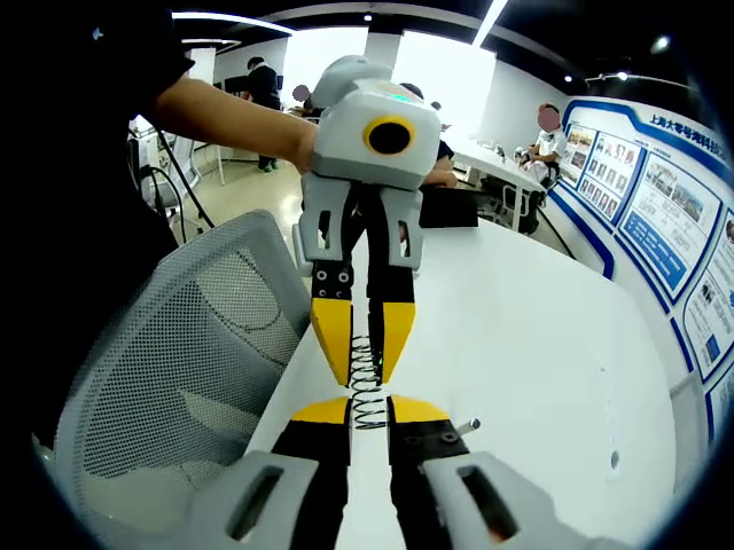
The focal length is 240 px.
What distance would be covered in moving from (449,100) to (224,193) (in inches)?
150.16

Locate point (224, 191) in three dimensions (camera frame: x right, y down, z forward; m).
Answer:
(-1.683, -1.051, 2.260)

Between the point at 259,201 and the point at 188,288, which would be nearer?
the point at 188,288

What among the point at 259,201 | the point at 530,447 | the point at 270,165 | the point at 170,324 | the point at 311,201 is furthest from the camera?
the point at 270,165

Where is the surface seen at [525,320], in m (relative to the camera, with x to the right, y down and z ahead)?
(0.294, 0.070, 0.389)

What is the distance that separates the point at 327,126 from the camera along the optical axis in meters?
0.11

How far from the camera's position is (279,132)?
198 mm

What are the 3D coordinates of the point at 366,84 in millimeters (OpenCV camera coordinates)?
(-3, -113, 103)

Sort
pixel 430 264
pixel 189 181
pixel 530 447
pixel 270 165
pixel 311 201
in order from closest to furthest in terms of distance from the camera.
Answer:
pixel 311 201, pixel 530 447, pixel 430 264, pixel 189 181, pixel 270 165

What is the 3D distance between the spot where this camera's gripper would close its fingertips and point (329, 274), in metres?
0.07

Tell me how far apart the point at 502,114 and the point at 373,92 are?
4.63 m

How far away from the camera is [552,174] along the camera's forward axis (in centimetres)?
181.3

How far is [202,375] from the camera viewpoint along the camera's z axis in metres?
0.20

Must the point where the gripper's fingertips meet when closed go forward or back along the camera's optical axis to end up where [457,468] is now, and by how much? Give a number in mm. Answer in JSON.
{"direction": "back", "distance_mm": 78}

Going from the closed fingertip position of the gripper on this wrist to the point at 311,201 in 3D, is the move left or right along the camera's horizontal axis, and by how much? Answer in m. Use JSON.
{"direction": "left", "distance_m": 0.040}

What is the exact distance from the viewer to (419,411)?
9.2 cm

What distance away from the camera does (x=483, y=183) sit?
7.288ft

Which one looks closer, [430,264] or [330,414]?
[330,414]

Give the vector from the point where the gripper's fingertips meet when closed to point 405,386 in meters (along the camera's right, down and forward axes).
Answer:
(0.038, 0.064, 0.149)

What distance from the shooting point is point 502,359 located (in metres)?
0.32

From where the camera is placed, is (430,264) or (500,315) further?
(430,264)

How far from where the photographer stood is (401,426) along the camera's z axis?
0.267 ft

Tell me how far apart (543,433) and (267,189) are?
9.314 feet

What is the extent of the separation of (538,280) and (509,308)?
0.18m

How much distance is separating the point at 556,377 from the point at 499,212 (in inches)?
94.85

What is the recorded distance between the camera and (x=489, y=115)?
3071mm

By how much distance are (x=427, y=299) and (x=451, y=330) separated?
68 mm
